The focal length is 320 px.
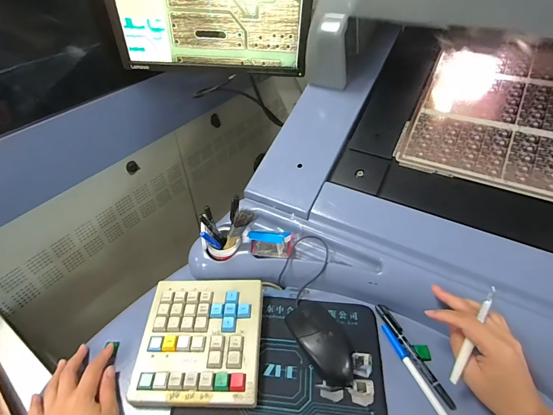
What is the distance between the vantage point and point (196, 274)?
1.747 feet

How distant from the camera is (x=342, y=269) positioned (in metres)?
0.480

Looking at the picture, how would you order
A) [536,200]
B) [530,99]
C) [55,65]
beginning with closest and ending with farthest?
[536,200] → [530,99] → [55,65]

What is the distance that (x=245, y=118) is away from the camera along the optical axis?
1214 millimetres

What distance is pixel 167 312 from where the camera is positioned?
0.451 meters

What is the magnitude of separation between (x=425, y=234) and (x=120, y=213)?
79.3 cm

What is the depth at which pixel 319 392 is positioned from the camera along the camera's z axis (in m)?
0.401

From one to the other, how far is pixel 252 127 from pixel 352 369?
99.7 centimetres

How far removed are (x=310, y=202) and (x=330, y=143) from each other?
0.398ft

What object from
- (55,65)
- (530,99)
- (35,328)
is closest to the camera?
(530,99)

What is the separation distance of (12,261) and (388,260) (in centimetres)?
87.7

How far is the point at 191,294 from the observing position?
46.6cm

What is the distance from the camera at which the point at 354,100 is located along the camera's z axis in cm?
60.2

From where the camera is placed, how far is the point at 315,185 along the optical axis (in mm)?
540

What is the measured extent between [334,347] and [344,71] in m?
0.470

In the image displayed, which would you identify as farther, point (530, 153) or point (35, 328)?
point (35, 328)

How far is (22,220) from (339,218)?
77.8cm

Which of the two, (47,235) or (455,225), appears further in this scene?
(47,235)

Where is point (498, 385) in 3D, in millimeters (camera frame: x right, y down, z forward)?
(236, 189, 349)

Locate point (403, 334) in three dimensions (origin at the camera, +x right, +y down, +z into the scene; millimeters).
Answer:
(176, 177, 453)

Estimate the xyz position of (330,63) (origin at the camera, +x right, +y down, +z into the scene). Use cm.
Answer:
(9.9, -26.5, 58.3)

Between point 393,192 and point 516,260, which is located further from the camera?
point 393,192

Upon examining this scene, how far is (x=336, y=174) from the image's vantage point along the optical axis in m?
0.542
